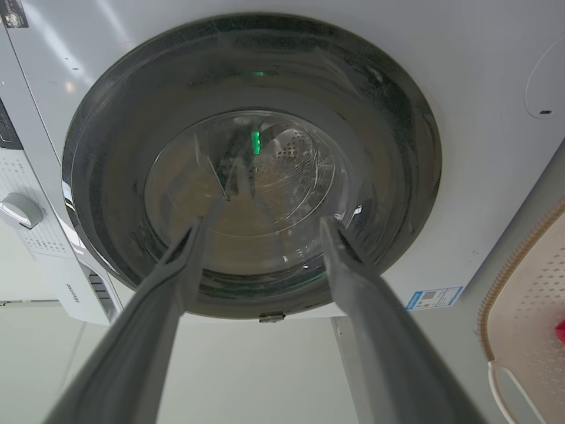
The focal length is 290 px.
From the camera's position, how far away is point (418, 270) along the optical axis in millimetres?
568

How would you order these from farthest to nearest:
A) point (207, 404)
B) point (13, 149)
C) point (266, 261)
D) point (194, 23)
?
point (207, 404), point (266, 261), point (13, 149), point (194, 23)

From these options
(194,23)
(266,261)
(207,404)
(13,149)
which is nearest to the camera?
(194,23)

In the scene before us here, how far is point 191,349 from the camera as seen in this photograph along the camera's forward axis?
123.4cm

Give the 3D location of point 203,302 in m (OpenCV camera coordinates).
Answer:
(-0.141, 0.162, 0.509)

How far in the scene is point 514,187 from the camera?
0.477 metres

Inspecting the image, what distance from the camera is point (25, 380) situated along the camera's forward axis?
1.001 metres

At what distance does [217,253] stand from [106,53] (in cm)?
33.1

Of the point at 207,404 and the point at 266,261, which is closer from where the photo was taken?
the point at 266,261

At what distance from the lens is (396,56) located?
1.045ft

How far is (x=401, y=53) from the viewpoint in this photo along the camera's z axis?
0.318 meters

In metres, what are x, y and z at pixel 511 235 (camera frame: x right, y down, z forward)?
(0.424, 0.043, 0.558)

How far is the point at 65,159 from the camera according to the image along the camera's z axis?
28.9 centimetres

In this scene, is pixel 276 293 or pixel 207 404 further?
pixel 207 404

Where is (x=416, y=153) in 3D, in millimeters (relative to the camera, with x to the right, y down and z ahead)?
(163, -72, 366)

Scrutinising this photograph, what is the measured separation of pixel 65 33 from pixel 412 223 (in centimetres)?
47.9

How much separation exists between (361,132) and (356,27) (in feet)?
0.358

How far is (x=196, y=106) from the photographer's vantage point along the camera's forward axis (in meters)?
0.300

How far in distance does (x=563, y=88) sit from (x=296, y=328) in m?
1.262

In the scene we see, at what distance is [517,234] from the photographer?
1.783ft

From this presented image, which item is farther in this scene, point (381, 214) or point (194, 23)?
point (381, 214)

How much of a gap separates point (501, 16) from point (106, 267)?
59.4 centimetres

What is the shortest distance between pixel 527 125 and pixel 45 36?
593 mm
